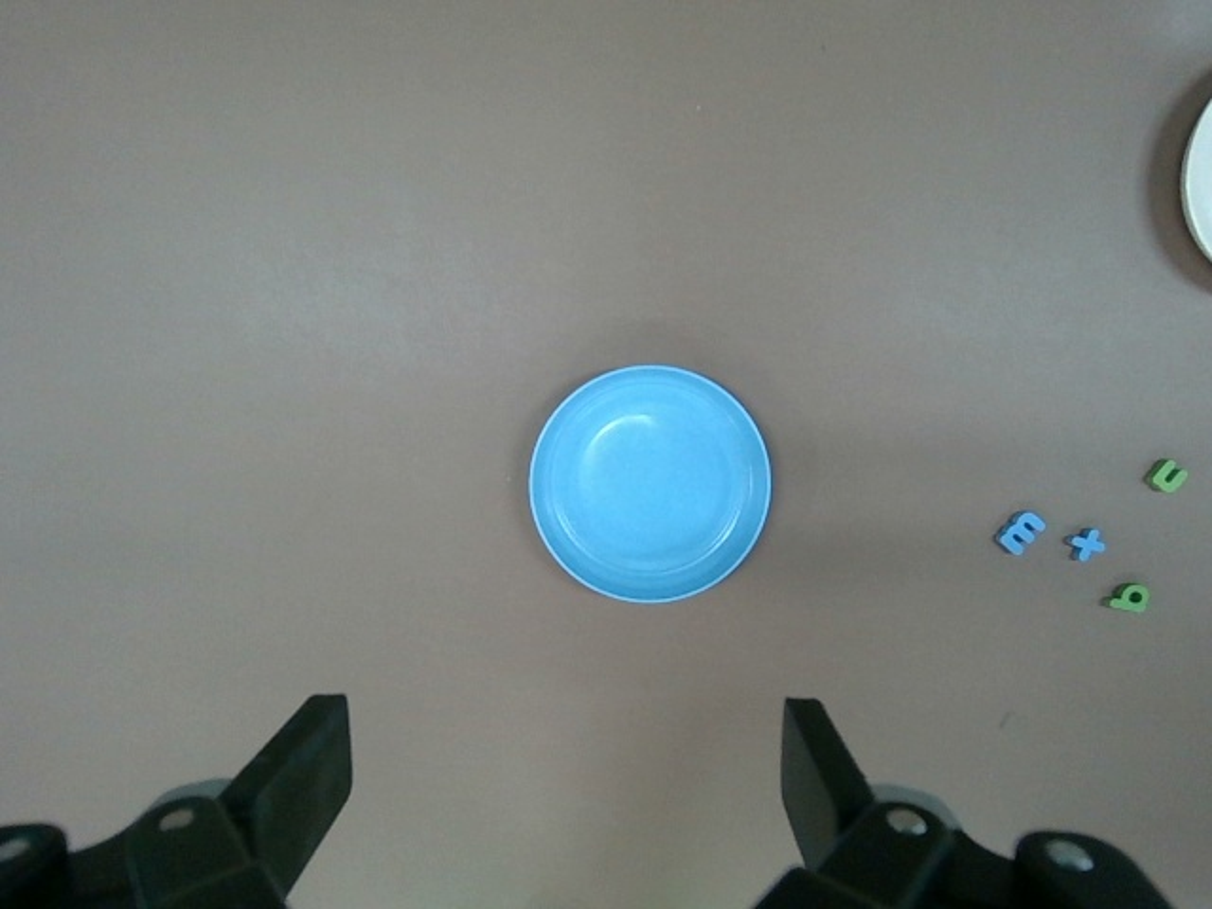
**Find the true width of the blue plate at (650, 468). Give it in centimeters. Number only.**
19.8

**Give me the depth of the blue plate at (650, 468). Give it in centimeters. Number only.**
62.9

